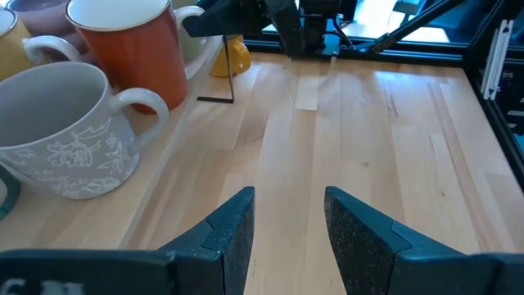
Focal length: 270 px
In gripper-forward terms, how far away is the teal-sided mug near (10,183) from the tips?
Something like 13.8 centimeters.

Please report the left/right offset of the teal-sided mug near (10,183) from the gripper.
About 26.4 centimeters left, I think.

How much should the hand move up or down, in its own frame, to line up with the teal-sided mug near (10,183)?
Move 6.5 centimeters down.

